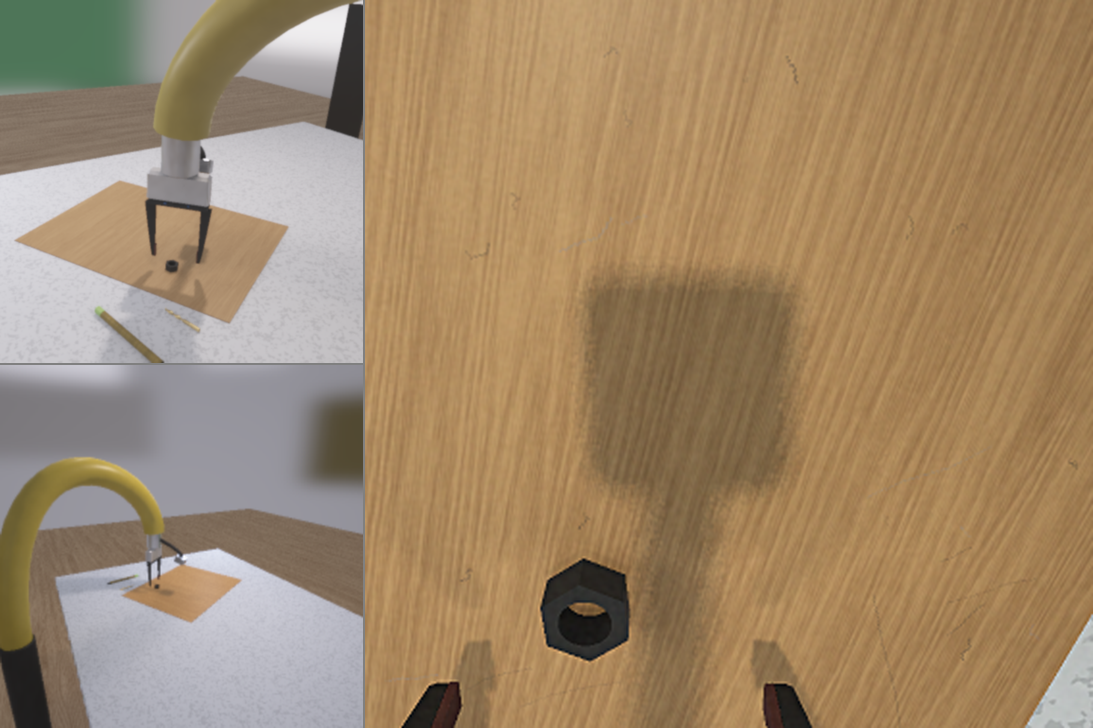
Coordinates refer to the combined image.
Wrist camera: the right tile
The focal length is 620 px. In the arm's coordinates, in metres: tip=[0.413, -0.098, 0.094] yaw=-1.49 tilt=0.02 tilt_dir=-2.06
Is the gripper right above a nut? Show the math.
Nut: pixel (581, 627)
Spot straight below the gripper: (615, 644)
Offset right in the image ≈ -0.009 m
Offset up in the image ≈ 0.000 m
Image right, in the arm's axes = (cos(yaw), sin(yaw)) = (cos(-1.49), sin(-1.49)) = (0.081, -0.997)
Image up, in the arm's axes = (-sin(yaw), cos(yaw)) = (0.997, 0.081)
Move = offset right * image right + offset up * image up = -0.009 * (0.081, -0.997) + 0.000 * (0.997, 0.081) = (-0.001, 0.009) m
Target = tip + move = (0.413, -0.098) + (-0.001, 0.009) = (0.412, -0.089) m
Length of the move = sqrt((-0.001)^2 + 0.009^2) = 0.009 m
Lined up (within 0.02 m)? 0.009 < 0.02, so yes
